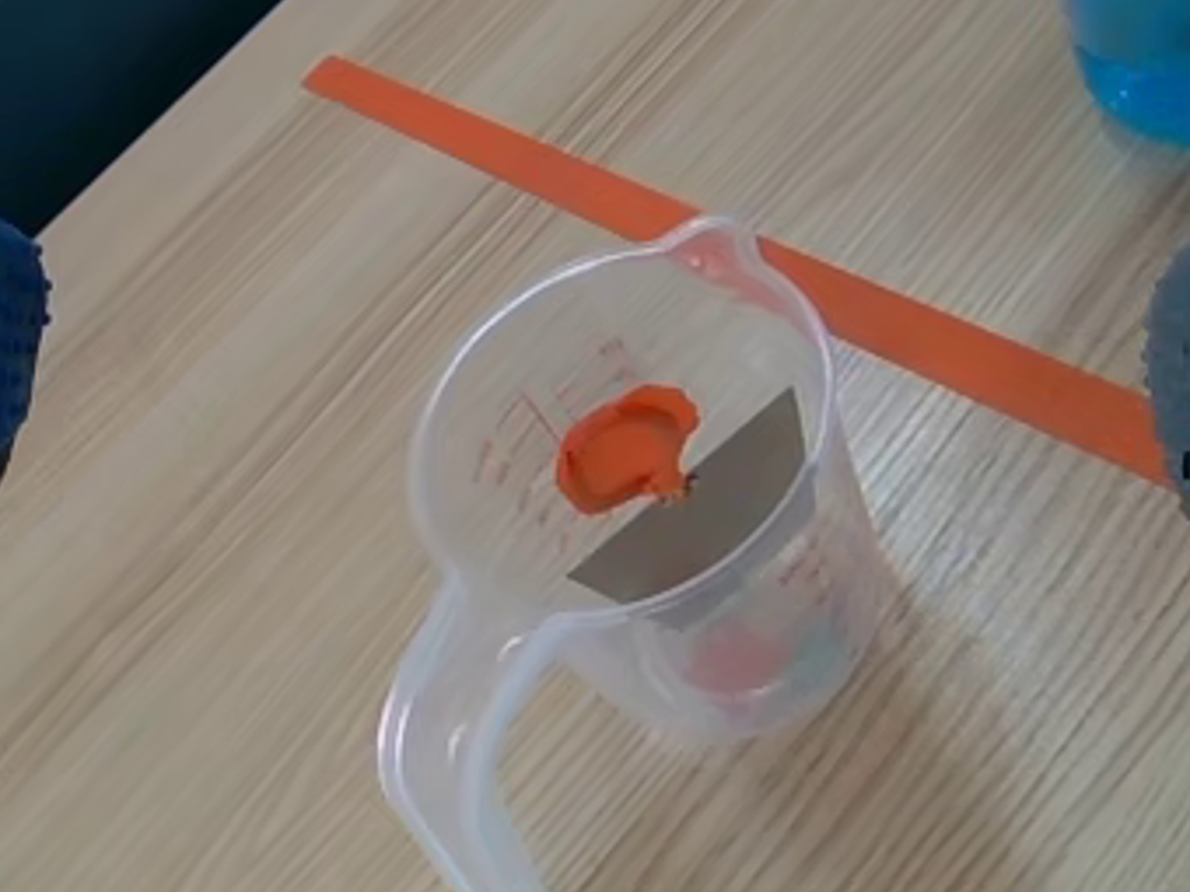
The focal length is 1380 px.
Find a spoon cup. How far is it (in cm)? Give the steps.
Position in the image: (736, 603)
Edge pixels: (382, 782), (827, 337)
Apparent size = √((827 - 382)² + (782 - 337)²) = 629 px
Physical size ≈ 12.3 cm
Distance from the camera = focal length · physical size / apparent size = 1380 · 12.3 / 629 = 27.0 cm
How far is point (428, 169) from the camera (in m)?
0.506
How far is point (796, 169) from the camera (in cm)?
42.4
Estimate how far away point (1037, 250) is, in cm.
36.5
